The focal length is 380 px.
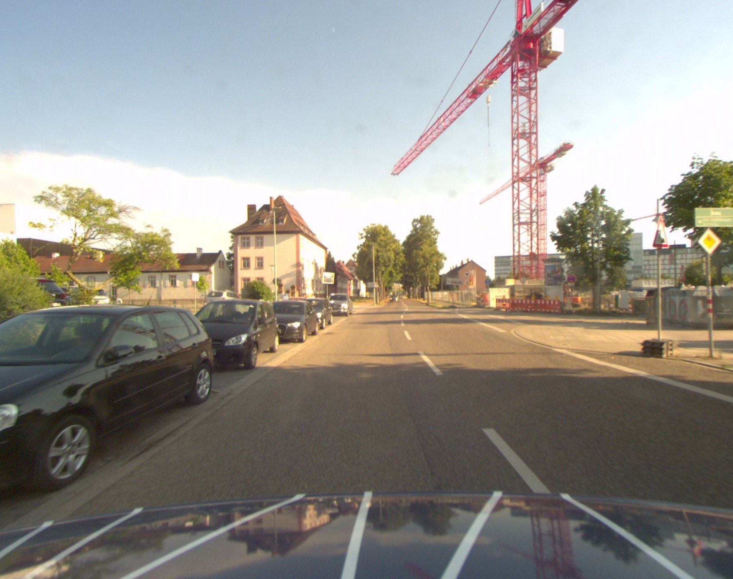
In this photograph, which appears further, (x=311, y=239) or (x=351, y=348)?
(x=311, y=239)

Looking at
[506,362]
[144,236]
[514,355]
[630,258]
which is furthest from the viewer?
[630,258]

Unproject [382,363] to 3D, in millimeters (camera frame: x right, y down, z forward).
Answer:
(412, 1805, 9209)

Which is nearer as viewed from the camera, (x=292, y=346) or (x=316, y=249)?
(x=292, y=346)

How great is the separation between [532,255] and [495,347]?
30.8m

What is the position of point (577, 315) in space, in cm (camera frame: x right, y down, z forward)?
(1456, 183, 2627)

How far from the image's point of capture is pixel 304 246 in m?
64.0

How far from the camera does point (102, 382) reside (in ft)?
11.9

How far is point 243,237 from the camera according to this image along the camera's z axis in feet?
204

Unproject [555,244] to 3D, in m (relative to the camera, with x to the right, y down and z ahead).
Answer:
(14.47, -3.45, 29.31)

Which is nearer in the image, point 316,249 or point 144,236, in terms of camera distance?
point 144,236

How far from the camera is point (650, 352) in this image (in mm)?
8481

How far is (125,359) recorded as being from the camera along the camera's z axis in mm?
4467

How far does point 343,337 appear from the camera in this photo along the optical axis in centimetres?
1564

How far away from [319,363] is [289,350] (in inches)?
104

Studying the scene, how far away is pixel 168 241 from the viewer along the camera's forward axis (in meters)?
15.7

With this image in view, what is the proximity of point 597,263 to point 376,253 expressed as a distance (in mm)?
33649

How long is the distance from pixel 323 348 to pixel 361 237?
164 feet

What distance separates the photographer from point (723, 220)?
26.5ft

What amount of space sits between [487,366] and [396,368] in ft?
6.50

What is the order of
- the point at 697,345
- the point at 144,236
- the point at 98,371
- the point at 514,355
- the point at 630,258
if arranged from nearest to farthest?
the point at 98,371
the point at 514,355
the point at 697,345
the point at 144,236
the point at 630,258

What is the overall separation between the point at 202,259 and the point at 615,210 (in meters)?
58.4

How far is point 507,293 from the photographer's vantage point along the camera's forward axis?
109 ft
